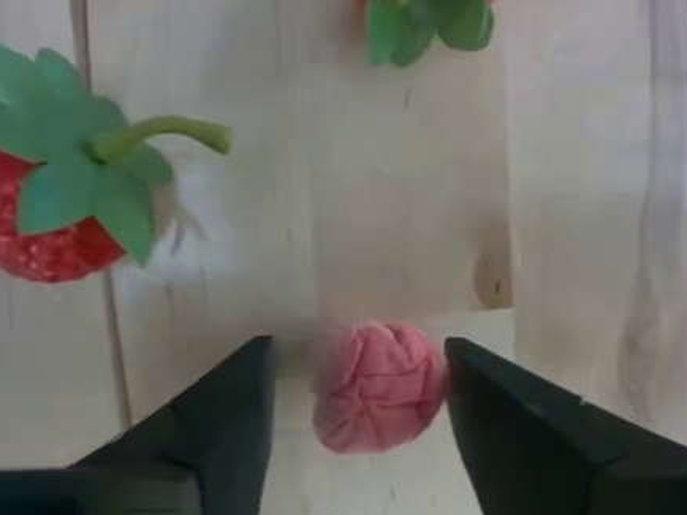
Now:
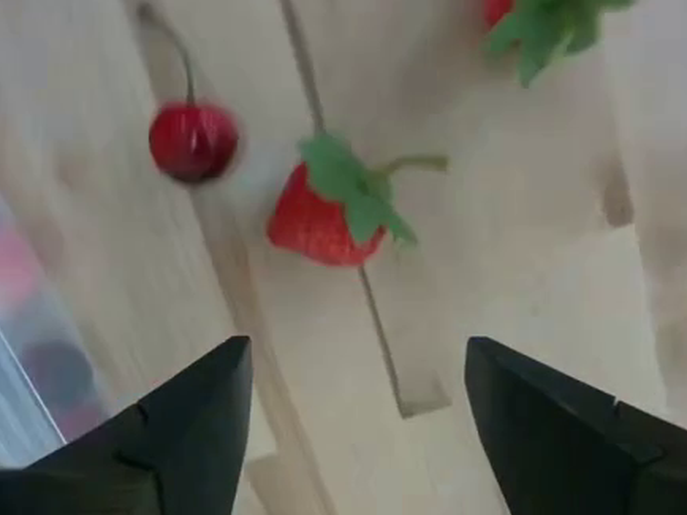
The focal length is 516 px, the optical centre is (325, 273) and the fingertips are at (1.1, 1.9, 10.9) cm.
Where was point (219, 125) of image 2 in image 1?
out of view
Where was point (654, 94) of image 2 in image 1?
[559, 138]
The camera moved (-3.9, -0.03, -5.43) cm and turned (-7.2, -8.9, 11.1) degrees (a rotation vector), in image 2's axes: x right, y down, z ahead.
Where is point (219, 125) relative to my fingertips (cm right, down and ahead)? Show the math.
In image 1: out of view, so can't triangulate
Depth by eye ≈ 14.7 cm
Right of the camera = (x - centre x) * depth / focal length = (219 - 325) * 14.7 / 516 = -3.0 cm
Down from the camera = (y - centre y) * depth / focal length = (125 - 273) * 14.7 / 516 = -4.2 cm
From the fingertips = (right, down, depth) - fingertips = (-3.0, -4.2, 14.7) - (1.1, 1.9, 10.9) = (-4.1, -6.1, 3.8) cm
If I closed now, would that point be between the fingertips? no
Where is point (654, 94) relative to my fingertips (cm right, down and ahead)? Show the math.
In image 1: (559, 138)
Lens distortion: small
Corrected for the turn = (559, 138) rotated by (7.2, 8.9, -11.1) degrees = (636, -7)
Shift in y = -7 - 94 = -101 px
Pixels from centre = -7 - 273 = -280 px
Depth = (focal length * move down - pixels from centre * move ahead) / shift = (516 * (-0.03) - (-280) * (-5.43)) / (-101) = (-15.48 - 1520.4) / (-101) = -1535.88 / (-101) = 15.2 cm
Right of the camera ≈ 9.8 cm
Down from the camera ≈ -5.4 cm
From the fingertips = (right, down, depth) - fingertips = (9.8, -5.4, 15.2) - (1.1, 1.9, 10.9) = (8.7, -7.3, 4.3) cm
If I closed now, would that point be between the fingertips? no
